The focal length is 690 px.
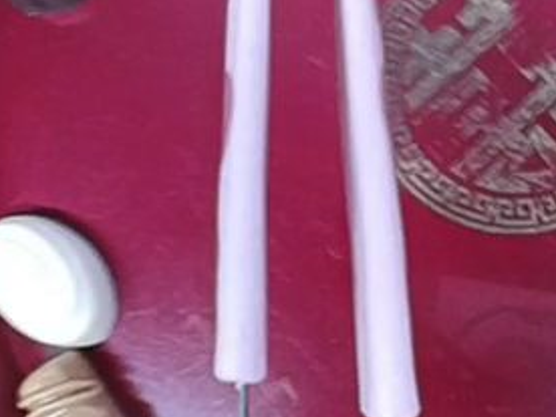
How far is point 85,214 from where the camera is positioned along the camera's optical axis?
164mm

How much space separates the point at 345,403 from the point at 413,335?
0.073 ft

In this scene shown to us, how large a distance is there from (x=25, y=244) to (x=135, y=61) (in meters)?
0.052

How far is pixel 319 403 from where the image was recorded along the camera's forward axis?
0.503 ft

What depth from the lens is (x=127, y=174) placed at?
16.3cm

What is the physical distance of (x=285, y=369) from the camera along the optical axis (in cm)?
15.5

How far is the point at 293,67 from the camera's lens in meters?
0.159

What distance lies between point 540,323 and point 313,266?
0.177ft

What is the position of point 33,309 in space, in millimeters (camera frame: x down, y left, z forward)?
(24, 57, 152)

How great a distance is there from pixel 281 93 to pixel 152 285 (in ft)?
0.179

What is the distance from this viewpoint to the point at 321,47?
158mm

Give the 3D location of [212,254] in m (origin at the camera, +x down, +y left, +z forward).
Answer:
(0.011, 0.015, 0.159)

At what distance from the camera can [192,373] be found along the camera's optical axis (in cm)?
15.8

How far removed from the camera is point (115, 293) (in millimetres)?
161

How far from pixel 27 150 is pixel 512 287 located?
0.123 metres

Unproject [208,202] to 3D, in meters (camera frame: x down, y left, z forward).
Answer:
(-0.001, 0.016, 0.160)

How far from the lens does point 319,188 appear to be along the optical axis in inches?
6.15

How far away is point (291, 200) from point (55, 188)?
2.35 inches
